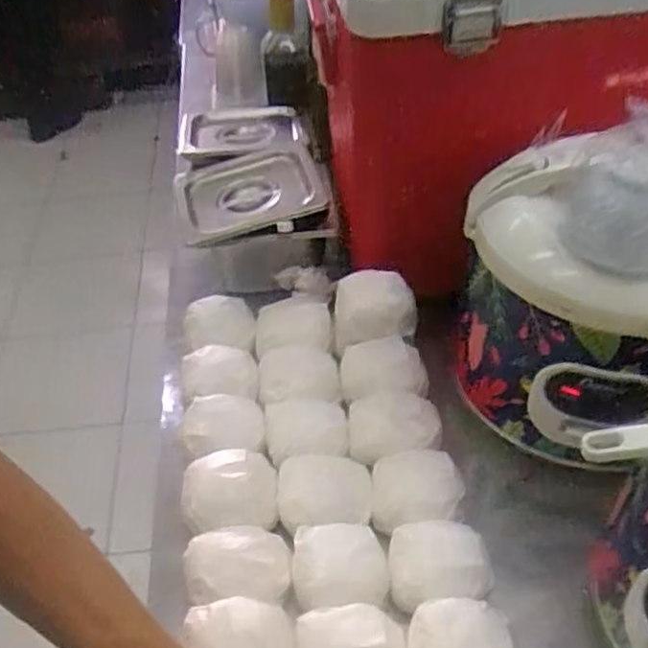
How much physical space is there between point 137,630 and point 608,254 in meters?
0.41

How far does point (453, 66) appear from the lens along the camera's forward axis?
738 millimetres

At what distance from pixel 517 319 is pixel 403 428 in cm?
14.7

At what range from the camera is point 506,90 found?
0.78 m

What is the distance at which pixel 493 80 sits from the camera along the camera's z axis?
76.2 cm

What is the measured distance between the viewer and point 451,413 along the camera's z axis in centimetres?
72.8

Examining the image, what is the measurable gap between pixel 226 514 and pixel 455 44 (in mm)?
474

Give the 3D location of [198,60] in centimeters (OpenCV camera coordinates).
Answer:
(-24.5, -50.5, 140.9)

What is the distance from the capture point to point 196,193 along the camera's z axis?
86.5 centimetres

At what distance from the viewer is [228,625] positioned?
52.4cm

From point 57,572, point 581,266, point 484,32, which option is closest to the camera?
point 57,572

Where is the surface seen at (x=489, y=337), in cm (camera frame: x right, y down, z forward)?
(14.4, 1.4, 64.4)

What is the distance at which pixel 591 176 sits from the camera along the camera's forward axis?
552mm

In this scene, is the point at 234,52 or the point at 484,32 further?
the point at 234,52

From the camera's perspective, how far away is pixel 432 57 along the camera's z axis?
72.2cm

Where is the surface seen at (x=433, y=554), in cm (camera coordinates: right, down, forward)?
(8.9, 18.8, 57.3)

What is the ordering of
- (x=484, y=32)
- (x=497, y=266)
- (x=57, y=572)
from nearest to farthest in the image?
(x=57, y=572) < (x=497, y=266) < (x=484, y=32)

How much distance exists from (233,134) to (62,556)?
0.68m

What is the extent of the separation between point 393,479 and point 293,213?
0.32m

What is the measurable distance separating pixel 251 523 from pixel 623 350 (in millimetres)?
334

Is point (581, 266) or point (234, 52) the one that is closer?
point (581, 266)

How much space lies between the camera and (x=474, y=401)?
69.9cm

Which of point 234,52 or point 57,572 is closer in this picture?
point 57,572
